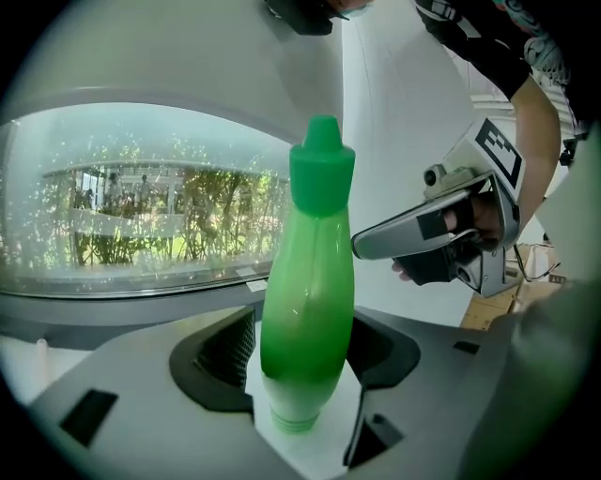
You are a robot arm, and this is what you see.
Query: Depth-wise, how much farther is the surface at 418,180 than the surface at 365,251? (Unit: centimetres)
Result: The surface at 418,180 sits 11.7 cm further back.
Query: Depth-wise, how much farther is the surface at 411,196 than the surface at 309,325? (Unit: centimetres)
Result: The surface at 411,196 sits 19.5 cm further back.
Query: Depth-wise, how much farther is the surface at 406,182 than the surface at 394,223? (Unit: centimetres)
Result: The surface at 406,182 sits 15.6 cm further back.
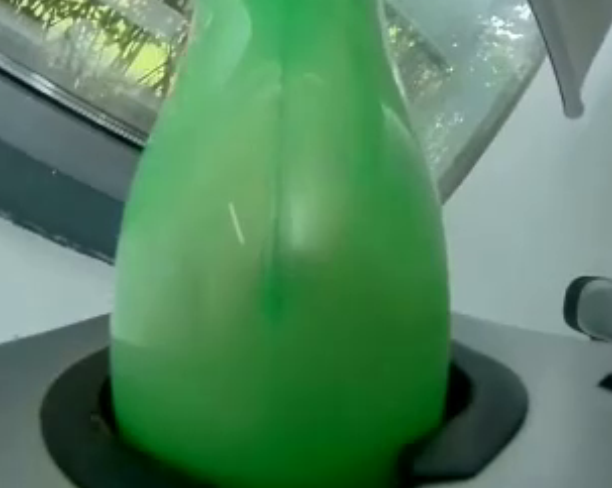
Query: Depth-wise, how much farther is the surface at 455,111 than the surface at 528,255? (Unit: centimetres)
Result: The surface at 455,111 sits 5.0 cm further back.
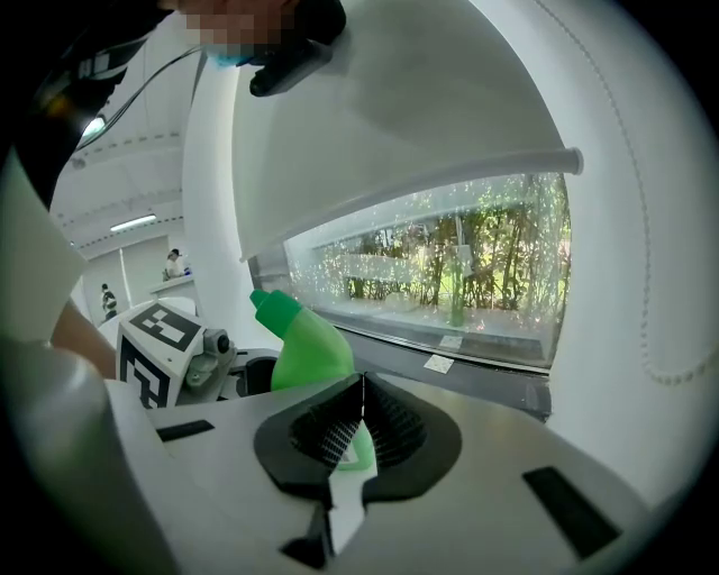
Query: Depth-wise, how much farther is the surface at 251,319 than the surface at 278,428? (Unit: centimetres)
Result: The surface at 251,319 sits 56.8 cm further back.
